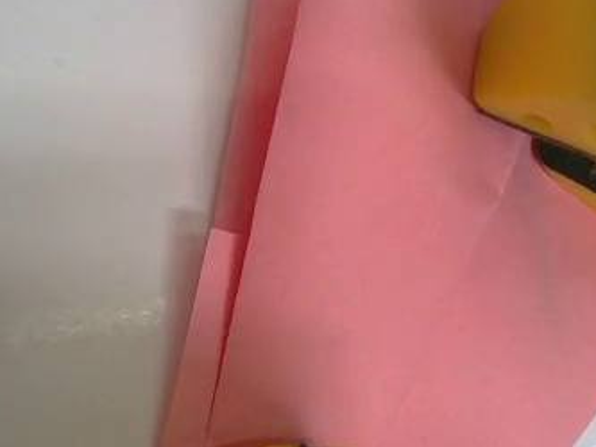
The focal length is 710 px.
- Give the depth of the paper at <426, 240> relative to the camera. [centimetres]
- I'd estimate 11.2 centimetres.
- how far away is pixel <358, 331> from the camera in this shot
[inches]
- The camera is 4.0 inches from pixel <358, 331>.
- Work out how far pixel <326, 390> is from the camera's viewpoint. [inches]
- Pixel <326, 390> sits about 3.9 inches away.
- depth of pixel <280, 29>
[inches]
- Approximately 4.1 inches.
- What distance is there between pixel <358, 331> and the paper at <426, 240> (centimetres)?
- Approximately 1.9 centimetres.
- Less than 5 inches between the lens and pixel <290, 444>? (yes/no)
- Yes
